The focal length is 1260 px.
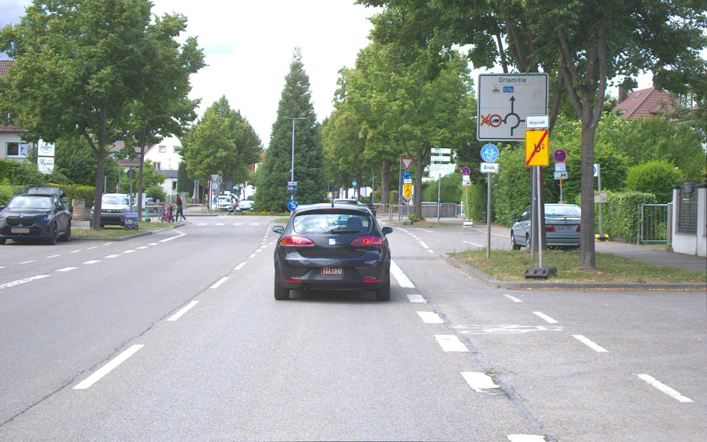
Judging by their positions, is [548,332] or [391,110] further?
[391,110]

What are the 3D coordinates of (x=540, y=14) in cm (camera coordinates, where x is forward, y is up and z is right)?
(2537, 404, 381)

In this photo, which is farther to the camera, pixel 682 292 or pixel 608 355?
pixel 682 292

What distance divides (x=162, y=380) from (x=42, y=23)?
137 feet

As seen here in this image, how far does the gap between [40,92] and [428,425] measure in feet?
129

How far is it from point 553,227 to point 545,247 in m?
1.50

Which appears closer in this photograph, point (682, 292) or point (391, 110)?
point (682, 292)

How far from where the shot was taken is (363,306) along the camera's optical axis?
706 inches

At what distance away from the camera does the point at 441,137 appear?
2574 inches

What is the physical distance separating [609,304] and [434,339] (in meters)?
5.30

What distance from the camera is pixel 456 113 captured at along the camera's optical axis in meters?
65.5

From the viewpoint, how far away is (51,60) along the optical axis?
151 ft

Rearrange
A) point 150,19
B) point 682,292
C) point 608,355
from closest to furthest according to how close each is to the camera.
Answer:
1. point 608,355
2. point 682,292
3. point 150,19

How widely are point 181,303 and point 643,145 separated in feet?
141

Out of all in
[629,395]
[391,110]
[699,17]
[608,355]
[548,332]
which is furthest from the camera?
[391,110]

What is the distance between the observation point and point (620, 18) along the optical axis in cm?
2280

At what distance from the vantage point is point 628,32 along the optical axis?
2423 centimetres

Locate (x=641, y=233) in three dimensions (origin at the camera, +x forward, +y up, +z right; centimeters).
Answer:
(3798, -50, 873)

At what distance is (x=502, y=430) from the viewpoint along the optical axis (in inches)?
329

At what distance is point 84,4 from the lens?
49.0 m

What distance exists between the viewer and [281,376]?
1072 centimetres

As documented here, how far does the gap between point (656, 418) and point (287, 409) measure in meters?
2.62

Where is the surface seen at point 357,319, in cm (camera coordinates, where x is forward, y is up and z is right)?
(1609, -130, 8)
